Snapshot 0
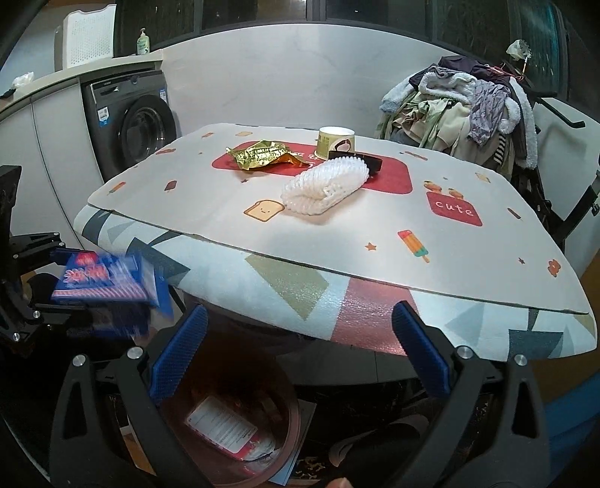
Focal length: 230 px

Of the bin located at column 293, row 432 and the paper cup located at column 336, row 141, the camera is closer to the bin.
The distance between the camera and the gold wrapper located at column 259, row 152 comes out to 39.7 centimetres.
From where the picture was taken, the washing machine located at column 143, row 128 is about 98.4 centimetres away.
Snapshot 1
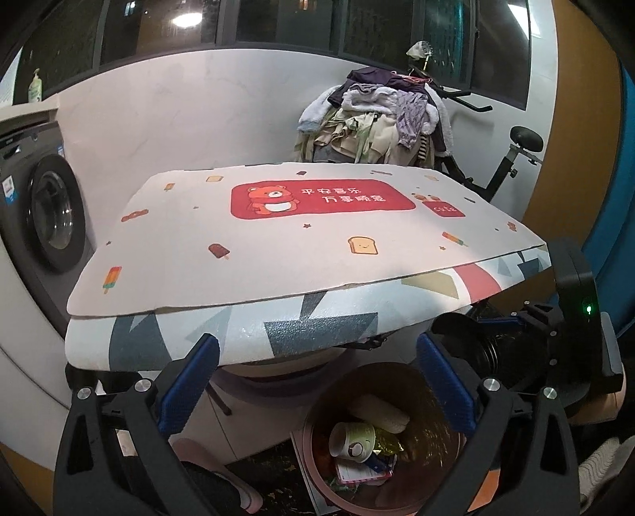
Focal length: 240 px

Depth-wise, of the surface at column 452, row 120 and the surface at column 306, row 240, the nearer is the surface at column 306, row 240.
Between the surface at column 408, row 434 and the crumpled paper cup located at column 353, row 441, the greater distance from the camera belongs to the surface at column 408, row 434.
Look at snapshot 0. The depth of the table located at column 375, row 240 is 24.8 centimetres.
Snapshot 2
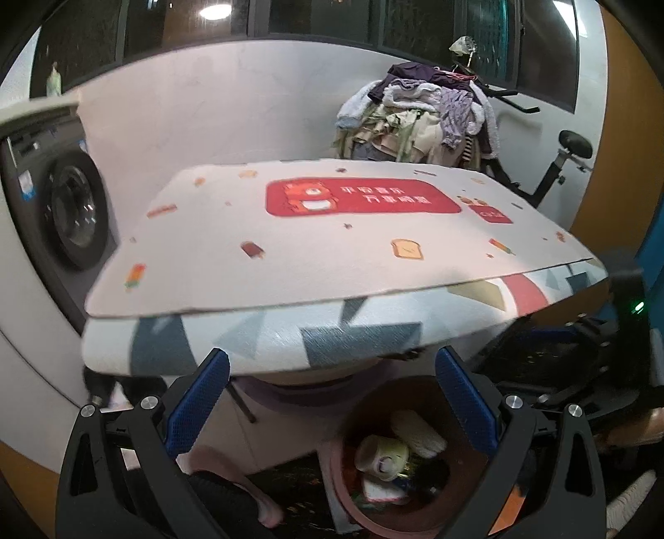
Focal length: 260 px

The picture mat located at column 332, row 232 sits 35.7 centimetres from the camera.
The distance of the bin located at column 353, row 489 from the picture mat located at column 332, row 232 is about 43.7 centimetres.
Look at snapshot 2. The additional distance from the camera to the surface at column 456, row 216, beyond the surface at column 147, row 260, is 14.7 centimetres.
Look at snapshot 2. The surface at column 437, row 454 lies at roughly 36.4 centimetres from the camera.
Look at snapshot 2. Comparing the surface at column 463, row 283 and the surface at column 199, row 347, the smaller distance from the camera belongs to the surface at column 199, row 347.
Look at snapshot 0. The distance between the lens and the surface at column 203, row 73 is 99.7 centimetres.
